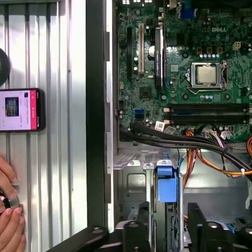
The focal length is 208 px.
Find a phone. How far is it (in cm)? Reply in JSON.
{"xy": [15, 109], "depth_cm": 37.7}
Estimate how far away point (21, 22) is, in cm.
39.0
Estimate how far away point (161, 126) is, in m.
0.30
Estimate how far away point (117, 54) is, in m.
0.38
